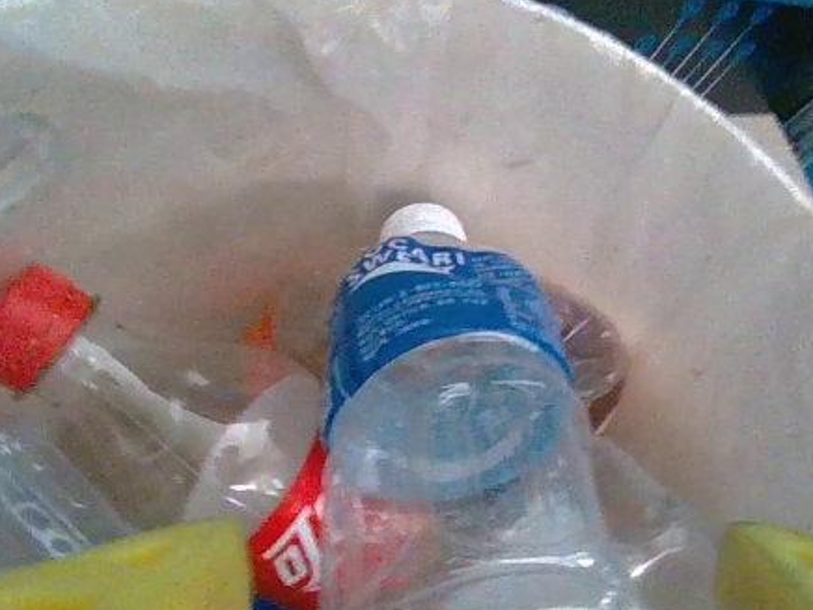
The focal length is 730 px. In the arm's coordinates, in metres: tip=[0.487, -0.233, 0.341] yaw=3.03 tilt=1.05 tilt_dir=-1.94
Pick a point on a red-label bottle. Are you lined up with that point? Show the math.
Red-label bottle: pixel (306, 538)
Where the gripper would land if lowered straight down: (393, 591)
Gap right in the image ≈ -0.001 m
Gap up in the image ≈ 0.022 m
Image right, in the arm's axes = (cos(yaw), sin(yaw)) = (cos(3.03), sin(3.03)) = (-0.994, 0.111)
Image up, in the arm's axes = (-sin(yaw), cos(yaw)) = (-0.111, -0.994)
Move = gap right * image right + gap up * image up = -0.001 * (-0.994, 0.111) + 0.022 * (-0.111, -0.994) = (-0.001, -0.022) m
New position = tip + move = (0.487, -0.233) + (-0.001, -0.022) = (0.486, -0.255) m
Length of the move = sqrt((-0.001)^2 + (-0.022)^2) = 0.022 m
Lined up (within 0.02 m)? 0.022 >= 0.02, so no
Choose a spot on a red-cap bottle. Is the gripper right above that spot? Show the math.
Red-cap bottle: pixel (23, 325)
Where the gripper would land if lowered straight down: (393, 591)
Gap right in the image ≈ -0.078 m
Gap up in the image ≈ 0.062 m
Image right, in the arm's axes = (cos(yaw), sin(yaw)) = (cos(3.03), sin(3.03)) = (-0.994, 0.111)
Image up, in the arm's axes = (-sin(yaw), cos(yaw)) = (-0.111, -0.994)
Move = gap right * image right + gap up * image up = -0.078 * (-0.994, 0.111) + 0.062 * (-0.111, -0.994) = (0.071, -0.070) m
New position = tip + move = (0.487, -0.233) + (0.071, -0.070) = (0.558, -0.303) m
Length of the move = sqrt(0.071^2 + (-0.070)^2) = 0.100 m
Lined up (within 0.02 m)? 0.100 >= 0.02, so no
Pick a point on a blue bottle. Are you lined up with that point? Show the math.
Blue bottle: pixel (442, 347)
Where the gripper would land if lowered straight down: (393, 591)
Gap right in the image ≈ 0.012 m
Gap up in the image ≈ 0.053 m
Image right, in the arm's axes = (cos(yaw), sin(yaw)) = (cos(3.03), sin(3.03)) = (-0.994, 0.111)
Image up, in the arm's axes = (-sin(yaw), cos(yaw)) = (-0.111, -0.994)
Move = gap right * image right + gap up * image up = 0.012 * (-0.994, 0.111) + 0.053 * (-0.111, -0.994) = (-0.018, -0.051) m
New position = tip + move = (0.487, -0.233) + (-0.018, -0.051) = (0.469, -0.284) m
Length of the move = sqrt((-0.018)^2 + (-0.051)^2) = 0.054 m
Lined up (within 0.02 m)? 0.054 >= 0.02, so no
